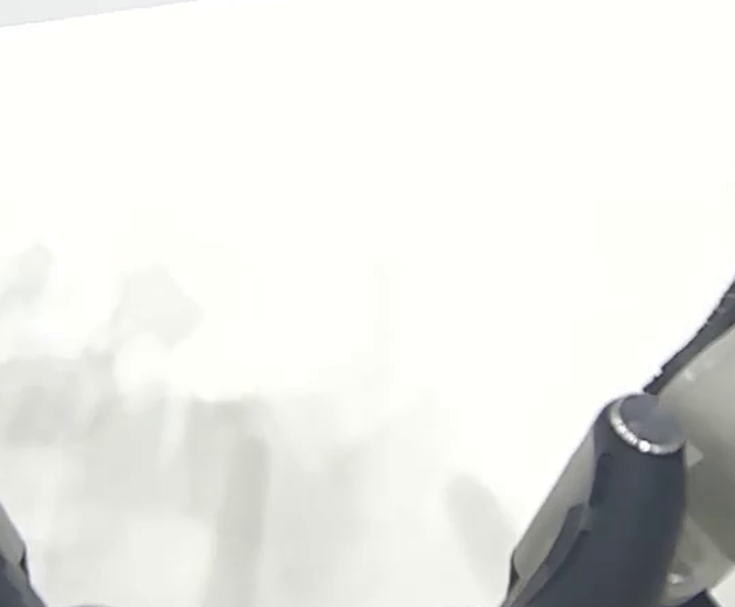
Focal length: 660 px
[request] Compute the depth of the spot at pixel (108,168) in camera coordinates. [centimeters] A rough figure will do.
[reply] 47
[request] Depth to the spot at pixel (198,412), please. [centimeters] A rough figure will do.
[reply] 39
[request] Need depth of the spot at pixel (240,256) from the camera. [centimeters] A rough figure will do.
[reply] 40
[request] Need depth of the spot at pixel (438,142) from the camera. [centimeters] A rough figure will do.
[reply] 36
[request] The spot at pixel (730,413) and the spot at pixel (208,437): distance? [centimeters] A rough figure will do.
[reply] 34
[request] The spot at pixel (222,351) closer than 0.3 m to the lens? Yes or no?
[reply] No
